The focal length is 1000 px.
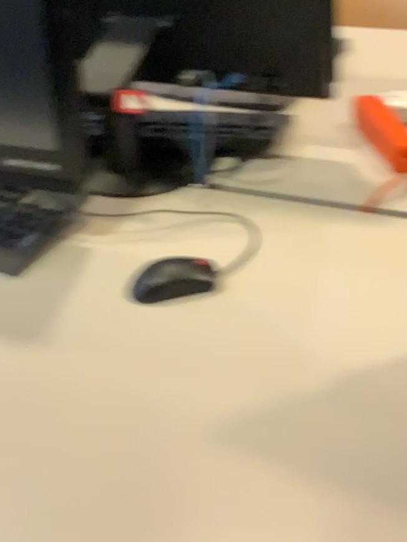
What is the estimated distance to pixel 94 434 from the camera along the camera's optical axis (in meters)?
1.04

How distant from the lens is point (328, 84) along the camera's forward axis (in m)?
1.70

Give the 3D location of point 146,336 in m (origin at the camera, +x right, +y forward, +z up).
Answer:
(-0.07, 1.17, -0.08)

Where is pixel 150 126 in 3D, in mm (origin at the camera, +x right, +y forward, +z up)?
(-77, 1451, 211)

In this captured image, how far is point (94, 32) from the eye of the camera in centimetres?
147

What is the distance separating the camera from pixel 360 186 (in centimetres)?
144

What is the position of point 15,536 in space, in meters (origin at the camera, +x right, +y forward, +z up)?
(-0.17, 0.94, -0.24)

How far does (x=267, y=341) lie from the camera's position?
115 centimetres

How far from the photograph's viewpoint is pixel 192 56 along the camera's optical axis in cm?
148

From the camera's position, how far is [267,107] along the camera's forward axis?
1.63m

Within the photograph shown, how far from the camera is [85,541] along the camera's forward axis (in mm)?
926

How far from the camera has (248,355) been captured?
113 cm
